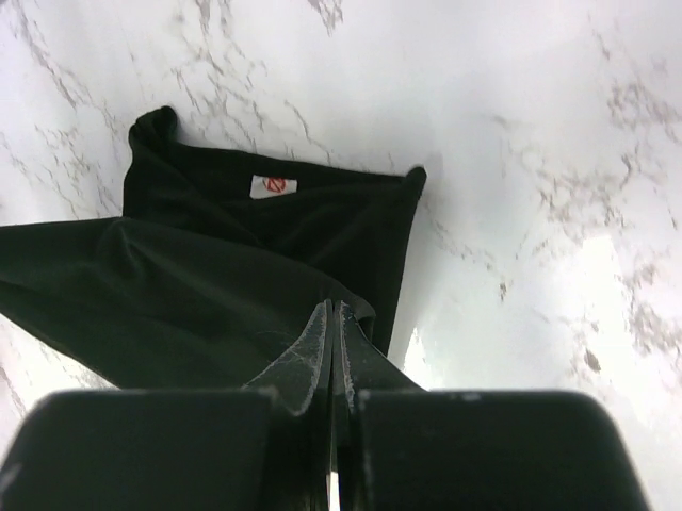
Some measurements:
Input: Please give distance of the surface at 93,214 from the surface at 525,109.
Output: Approximately 13.0 inches.
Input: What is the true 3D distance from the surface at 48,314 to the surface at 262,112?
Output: roughly 7.1 inches
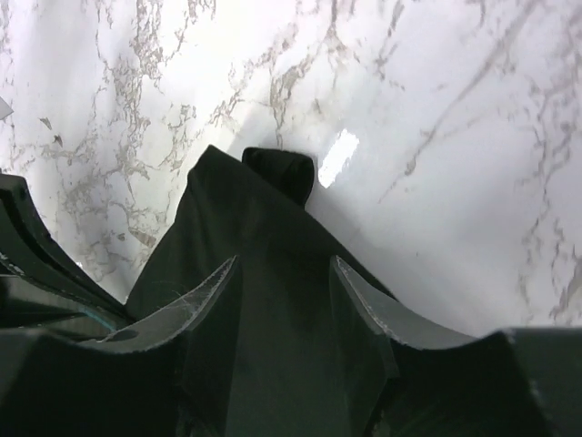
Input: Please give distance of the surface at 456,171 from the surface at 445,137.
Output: Approximately 0.6 inches.
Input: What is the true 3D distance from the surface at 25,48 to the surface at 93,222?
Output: roughly 5.7 inches
